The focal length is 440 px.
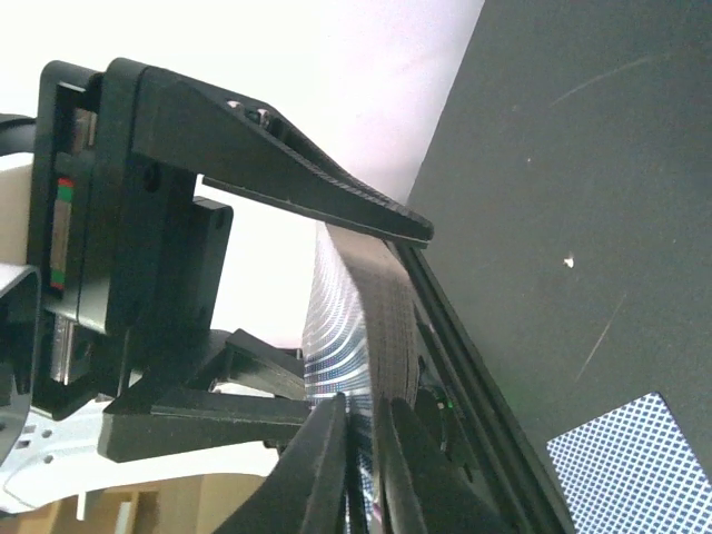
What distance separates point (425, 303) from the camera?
1.445ft

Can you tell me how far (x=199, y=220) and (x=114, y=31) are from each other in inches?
16.47

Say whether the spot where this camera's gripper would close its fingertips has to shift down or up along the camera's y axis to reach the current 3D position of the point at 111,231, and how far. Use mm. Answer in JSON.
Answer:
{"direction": "up", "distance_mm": 42}

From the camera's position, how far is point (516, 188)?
13.06 inches

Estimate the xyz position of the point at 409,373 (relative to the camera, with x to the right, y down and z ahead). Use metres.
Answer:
(0.013, 0.023, 0.095)

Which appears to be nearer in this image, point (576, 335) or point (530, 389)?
point (576, 335)

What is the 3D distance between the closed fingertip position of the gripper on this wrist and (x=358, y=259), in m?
0.036

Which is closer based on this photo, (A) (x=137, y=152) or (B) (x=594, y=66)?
(A) (x=137, y=152)

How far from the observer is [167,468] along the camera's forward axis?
30.4cm

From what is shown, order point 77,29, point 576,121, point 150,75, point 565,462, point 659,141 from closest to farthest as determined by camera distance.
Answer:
point 150,75 → point 659,141 → point 565,462 → point 576,121 → point 77,29

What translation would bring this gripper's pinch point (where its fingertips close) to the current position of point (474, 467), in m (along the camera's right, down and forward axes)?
(0.089, 0.115, 0.227)

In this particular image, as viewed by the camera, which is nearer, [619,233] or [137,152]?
[137,152]

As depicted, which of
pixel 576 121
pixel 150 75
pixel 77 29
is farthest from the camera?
pixel 77 29

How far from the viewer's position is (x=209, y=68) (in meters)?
0.469

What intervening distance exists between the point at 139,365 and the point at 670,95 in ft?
0.898

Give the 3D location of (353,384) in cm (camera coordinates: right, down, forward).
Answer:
(0.0, 2.5, 9.3)

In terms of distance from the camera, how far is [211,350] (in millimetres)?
147

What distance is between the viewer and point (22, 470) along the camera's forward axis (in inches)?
11.07

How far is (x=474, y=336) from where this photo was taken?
1.190 ft

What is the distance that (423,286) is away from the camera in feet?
1.487

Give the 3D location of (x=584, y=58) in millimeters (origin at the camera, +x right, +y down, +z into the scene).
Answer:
(152, -137, 280)

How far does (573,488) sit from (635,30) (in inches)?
10.50

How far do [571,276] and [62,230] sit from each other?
267 millimetres

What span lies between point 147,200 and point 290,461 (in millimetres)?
79

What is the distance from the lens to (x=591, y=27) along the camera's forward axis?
278 millimetres

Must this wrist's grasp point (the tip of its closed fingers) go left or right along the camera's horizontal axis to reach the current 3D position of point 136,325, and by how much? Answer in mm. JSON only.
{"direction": "left", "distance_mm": 63}

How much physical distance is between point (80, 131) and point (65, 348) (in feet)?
0.195
